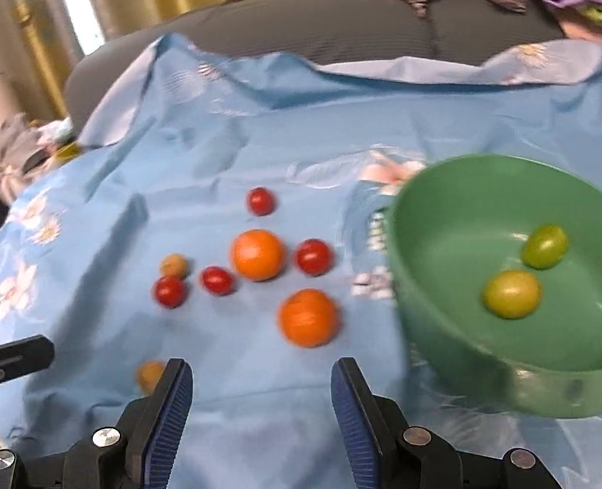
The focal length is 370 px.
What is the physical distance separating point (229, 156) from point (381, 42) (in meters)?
0.351

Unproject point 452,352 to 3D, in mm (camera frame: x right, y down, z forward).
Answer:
(77, 52, 169)

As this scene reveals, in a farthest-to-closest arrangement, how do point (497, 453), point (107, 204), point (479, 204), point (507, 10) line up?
point (507, 10)
point (107, 204)
point (479, 204)
point (497, 453)

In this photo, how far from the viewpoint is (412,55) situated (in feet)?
1.869

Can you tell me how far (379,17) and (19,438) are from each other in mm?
751

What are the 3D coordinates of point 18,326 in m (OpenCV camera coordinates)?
(-0.309, 0.086, 0.312)

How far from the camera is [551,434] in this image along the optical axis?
0.169 metres

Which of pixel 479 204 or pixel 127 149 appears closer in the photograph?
pixel 479 204

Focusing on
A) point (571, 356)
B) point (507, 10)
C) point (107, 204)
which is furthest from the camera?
point (507, 10)

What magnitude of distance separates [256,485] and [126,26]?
1194 millimetres

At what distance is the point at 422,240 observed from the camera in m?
0.277

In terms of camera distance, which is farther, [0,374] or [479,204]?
[479,204]

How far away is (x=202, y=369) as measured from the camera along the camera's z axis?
25.4 centimetres

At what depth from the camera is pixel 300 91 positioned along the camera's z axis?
0.594 metres

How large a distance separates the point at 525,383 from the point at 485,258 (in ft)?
0.552

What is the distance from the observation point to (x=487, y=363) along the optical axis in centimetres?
14.9

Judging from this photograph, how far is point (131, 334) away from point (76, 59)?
1051 millimetres

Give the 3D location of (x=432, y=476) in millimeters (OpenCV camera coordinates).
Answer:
(28, 45, 60)

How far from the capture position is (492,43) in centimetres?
51.2

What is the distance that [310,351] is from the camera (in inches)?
9.83

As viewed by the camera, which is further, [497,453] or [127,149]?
[127,149]

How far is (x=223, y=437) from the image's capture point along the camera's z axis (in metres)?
0.185

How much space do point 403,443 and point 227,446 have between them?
147 mm
